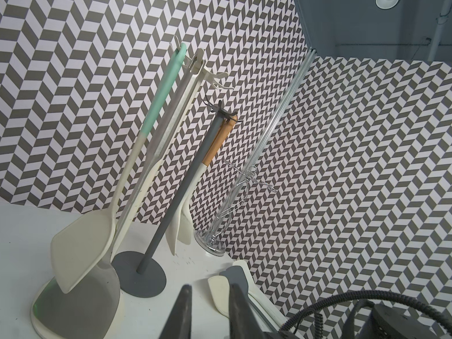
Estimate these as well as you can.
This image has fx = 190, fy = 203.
lateral move to align with the mint-handled spatula - 165 mm left
forward gripper travel left to the mint-handled spatula - 134 mm
